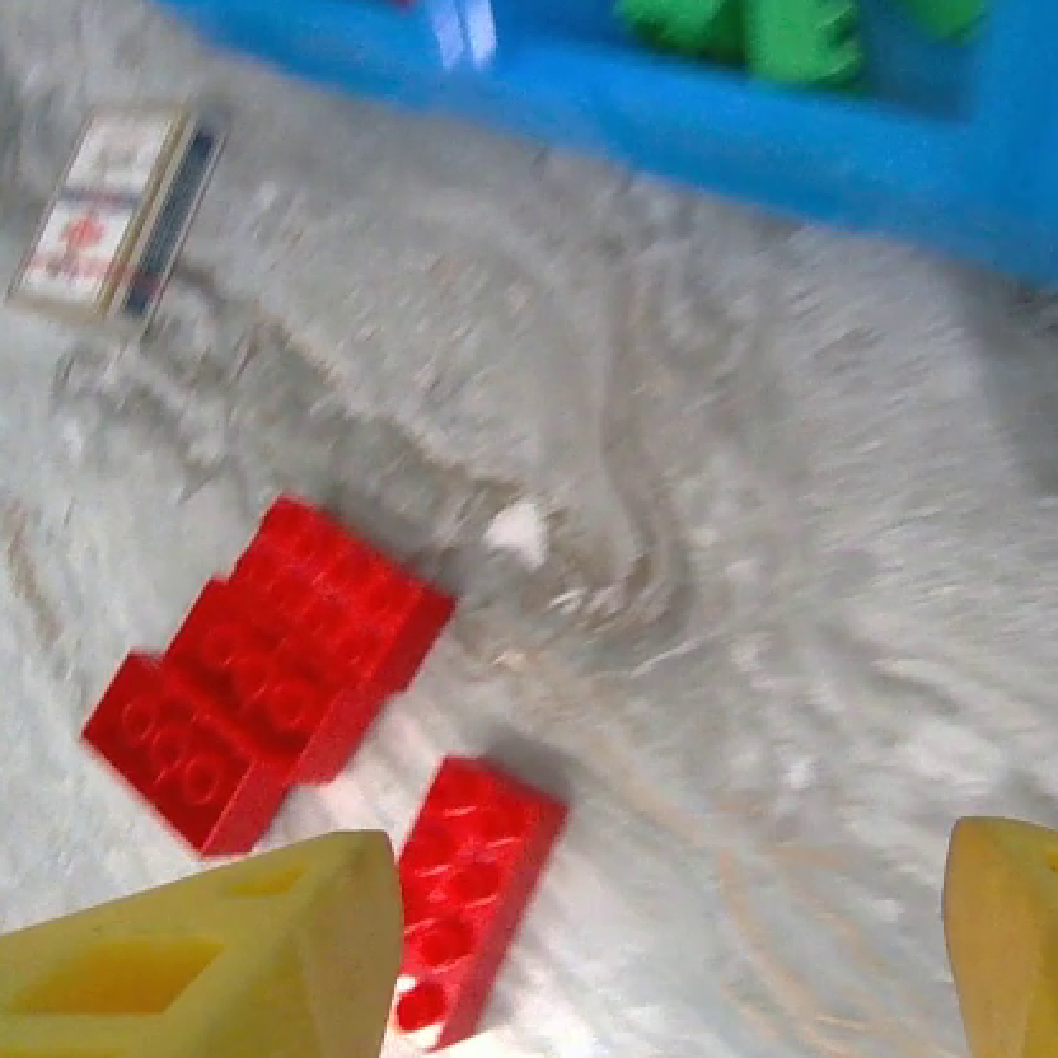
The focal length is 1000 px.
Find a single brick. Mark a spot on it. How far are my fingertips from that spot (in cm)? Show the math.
Where the fingertips would meet: at (673, 873), depth ≈ 9.3 cm
Single brick: at (476, 865), depth ≈ 24.6 cm
Ahead = object depth - fingertip depth = 24.6 - 9.3 = 15.3 cm
Right of the fingertips ≈ -4.7 cm
Down from the fingertips ≈ 5.6 cm
Straight-line distance = sqrt(ahead^2 + right^2 + down^2) = sqrt(15.3^2 + (-4.7)^2 + 5.6^2) = 17.0 cm
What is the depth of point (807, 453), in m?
0.262
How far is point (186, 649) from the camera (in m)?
0.295
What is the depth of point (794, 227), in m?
0.282
